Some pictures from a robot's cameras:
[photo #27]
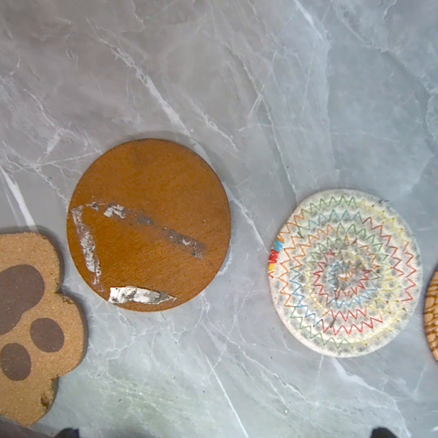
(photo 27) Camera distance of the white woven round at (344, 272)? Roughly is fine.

22 centimetres

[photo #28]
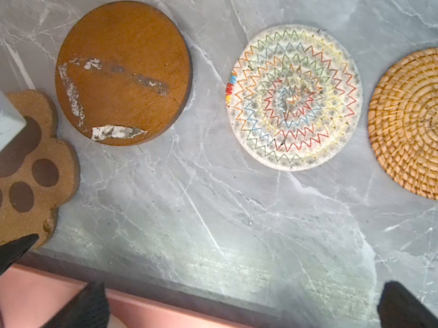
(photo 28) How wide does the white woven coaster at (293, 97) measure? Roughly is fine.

10 centimetres

